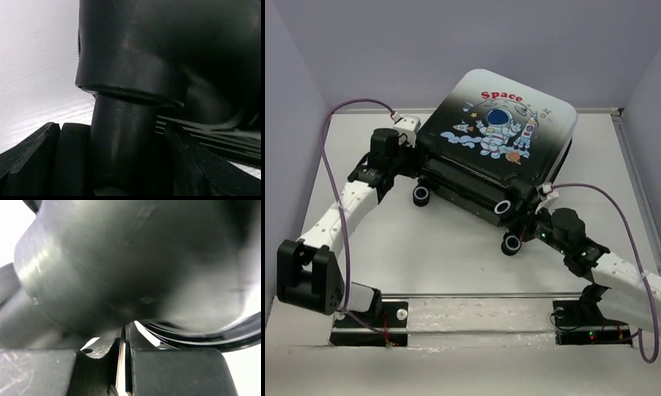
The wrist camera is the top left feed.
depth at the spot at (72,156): 118 millimetres
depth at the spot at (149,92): 109 millimetres
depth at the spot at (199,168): 89 millimetres
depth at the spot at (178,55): 111 millimetres
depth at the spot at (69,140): 123 millimetres
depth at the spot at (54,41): 314 millimetres
